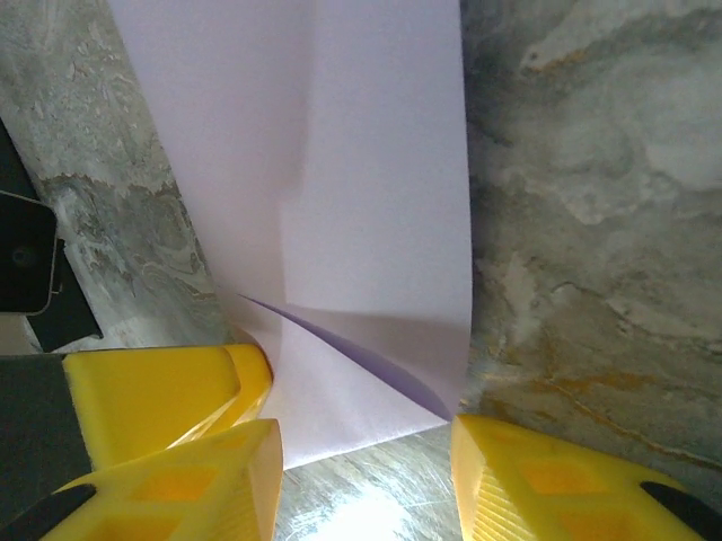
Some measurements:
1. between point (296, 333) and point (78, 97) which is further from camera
point (78, 97)
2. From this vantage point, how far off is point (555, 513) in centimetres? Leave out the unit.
5.7
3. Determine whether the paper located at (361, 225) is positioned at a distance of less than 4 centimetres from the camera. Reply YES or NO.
NO
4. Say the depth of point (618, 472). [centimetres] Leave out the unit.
6.5
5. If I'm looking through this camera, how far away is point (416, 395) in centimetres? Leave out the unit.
9.9
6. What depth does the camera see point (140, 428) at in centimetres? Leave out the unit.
10.6
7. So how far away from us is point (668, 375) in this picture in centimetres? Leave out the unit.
6.1
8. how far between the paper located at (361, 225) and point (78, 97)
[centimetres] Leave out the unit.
17.2
